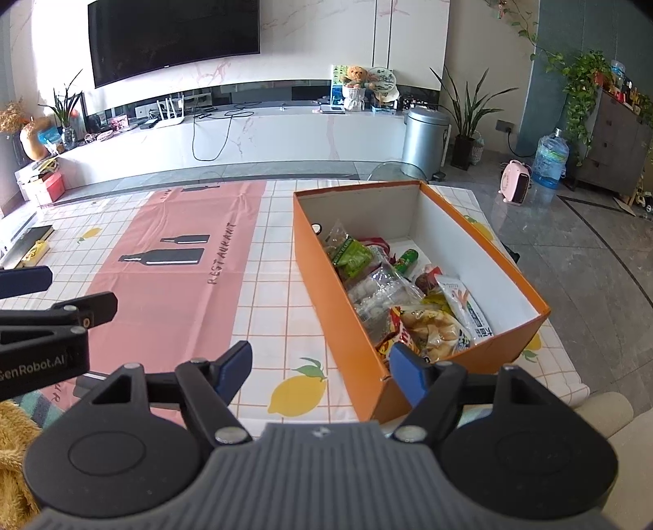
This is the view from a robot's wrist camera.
the green packet @ (353, 255) camera distance (centimetres) = 40.2
point (170, 288) camera distance (centimetres) = 42.6
the white packet @ (465, 304) camera distance (centimetres) = 36.7
the snacks @ (408, 294) camera distance (centimetres) = 34.7
point (510, 342) camera distance (centimetres) = 25.8
